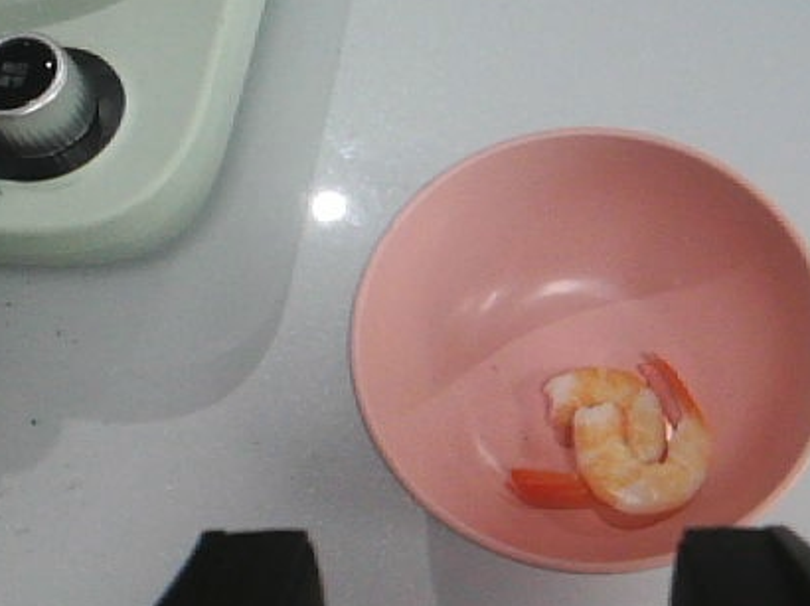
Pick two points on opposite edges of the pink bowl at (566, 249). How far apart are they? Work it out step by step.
Real size ≈ 13.3 cm
Edges: (384, 456), (799, 240)
Apparent size = √((799 - 384)² + (456 - 240)²) = 468 px
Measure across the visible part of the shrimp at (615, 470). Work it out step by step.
Real size ≈ 4.1 cm
Edges: (585, 395), (633, 514)
Apparent size = √((633 - 585)² + (514 - 395)²) = 128 px
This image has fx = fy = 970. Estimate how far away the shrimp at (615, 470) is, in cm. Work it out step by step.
Depth = focal length × real size / apparent size = 970 × 4.1 / 128 = 31.1 cm
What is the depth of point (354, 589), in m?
0.31
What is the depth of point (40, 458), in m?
0.33
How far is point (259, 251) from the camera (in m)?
0.36
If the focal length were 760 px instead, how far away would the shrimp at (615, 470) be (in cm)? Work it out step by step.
Depth = focal length × real size / apparent size = 760 × 4.1 / 128 = 24.3 cm
